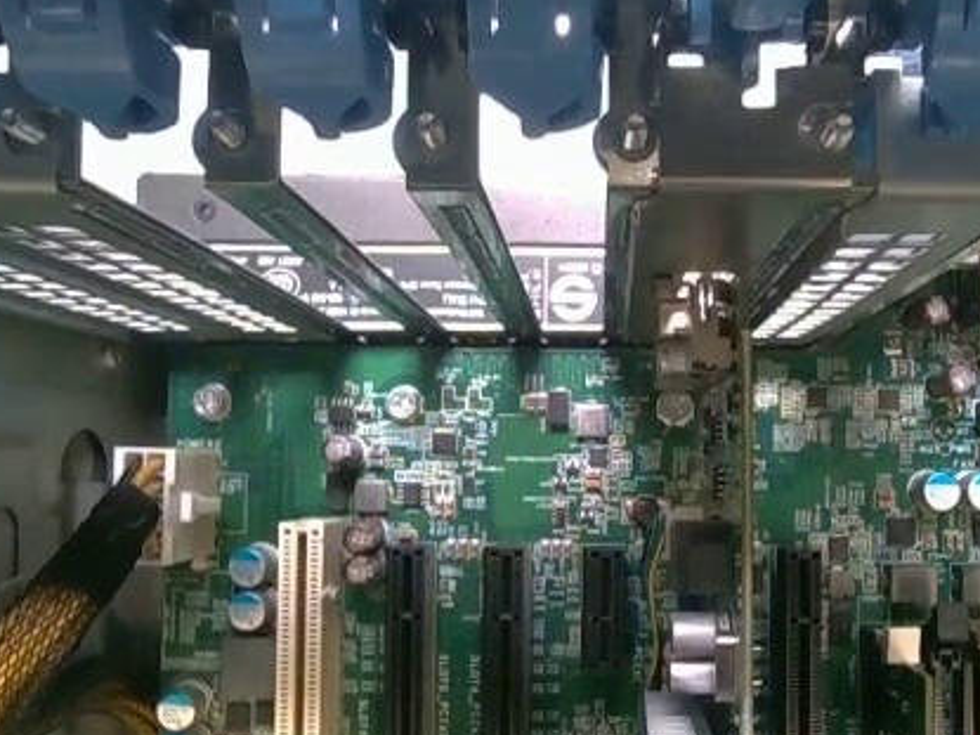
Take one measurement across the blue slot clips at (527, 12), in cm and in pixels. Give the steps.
Real size ≈ 1.1 cm
Opposite edges: (466, 12), (596, 12)
Size in the image = 596 - 466 = 130 px
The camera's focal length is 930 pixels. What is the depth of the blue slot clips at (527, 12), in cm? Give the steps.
Distance from the camera = focal length * real size / size in the image = 930 * 1.1 / 130 = 7.9 cm
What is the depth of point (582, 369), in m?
0.204
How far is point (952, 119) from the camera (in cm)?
8.7
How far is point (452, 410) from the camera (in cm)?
20.3
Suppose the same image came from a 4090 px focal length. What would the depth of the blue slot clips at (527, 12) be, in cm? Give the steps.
Distance from the camera = focal length * real size / size in the image = 4090 * 1.1 / 130 = 34.6 cm
